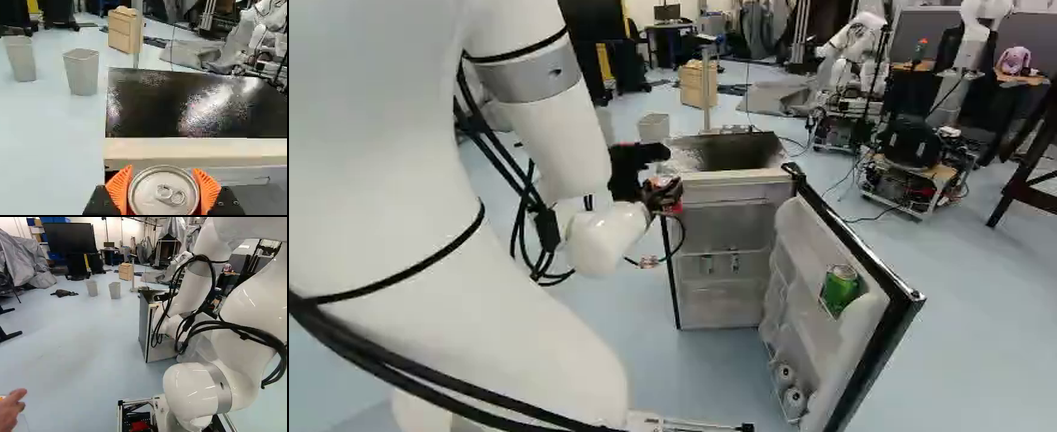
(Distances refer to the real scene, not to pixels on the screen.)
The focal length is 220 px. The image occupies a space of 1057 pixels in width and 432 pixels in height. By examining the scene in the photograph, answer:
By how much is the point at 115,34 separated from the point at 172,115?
3.646 metres

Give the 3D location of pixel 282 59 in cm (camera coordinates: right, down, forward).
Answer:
(143.3, -49.6, 224.2)

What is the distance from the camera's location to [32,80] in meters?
2.502

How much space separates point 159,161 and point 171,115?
14.1cm

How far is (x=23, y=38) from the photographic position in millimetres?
2479

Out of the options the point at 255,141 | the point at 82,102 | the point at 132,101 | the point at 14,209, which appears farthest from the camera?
the point at 82,102

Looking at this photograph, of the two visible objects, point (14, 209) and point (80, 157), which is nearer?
point (14, 209)

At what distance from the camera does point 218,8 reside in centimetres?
541.7

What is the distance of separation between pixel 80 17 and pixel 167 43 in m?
3.010

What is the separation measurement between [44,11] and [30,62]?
9.667 feet

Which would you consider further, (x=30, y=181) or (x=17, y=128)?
(x=17, y=128)

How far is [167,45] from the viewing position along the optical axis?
4568mm

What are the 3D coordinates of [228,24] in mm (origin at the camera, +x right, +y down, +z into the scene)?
(2070, -1992, 5581)

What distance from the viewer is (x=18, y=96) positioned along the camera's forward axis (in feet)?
7.174

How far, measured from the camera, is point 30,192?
1.192 metres

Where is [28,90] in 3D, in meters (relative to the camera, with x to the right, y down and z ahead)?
(-1.096, -0.144, 2.313)

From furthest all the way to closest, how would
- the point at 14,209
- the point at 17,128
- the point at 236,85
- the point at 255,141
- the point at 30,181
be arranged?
the point at 17,128 → the point at 30,181 → the point at 14,209 → the point at 236,85 → the point at 255,141

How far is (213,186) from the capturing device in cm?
15.9

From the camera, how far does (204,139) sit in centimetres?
36.8

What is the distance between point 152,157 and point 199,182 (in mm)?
151

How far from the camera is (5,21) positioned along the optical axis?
4.065m

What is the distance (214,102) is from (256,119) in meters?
0.101

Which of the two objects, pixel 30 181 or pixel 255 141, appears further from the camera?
pixel 30 181
